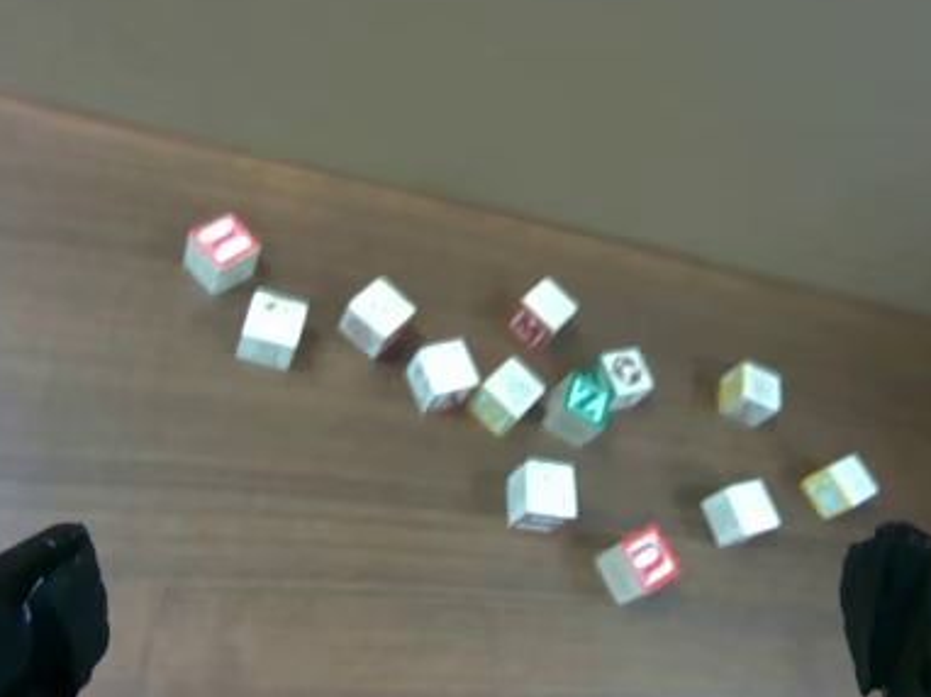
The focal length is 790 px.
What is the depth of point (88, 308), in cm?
44.0
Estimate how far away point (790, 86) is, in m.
0.508
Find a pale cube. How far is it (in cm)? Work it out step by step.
Location: (276, 313)
Edge pixels: (263, 363), (282, 295)
Span in the image = sqrt((282 - 263)^2 + (363 - 295)^2) = 71 px
Actual span ≈ 4.0 cm
Distance from the camera = focal length * actual span / span in the image = 790 * 4.0 / 71 = 44.5 cm
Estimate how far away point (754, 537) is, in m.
0.507
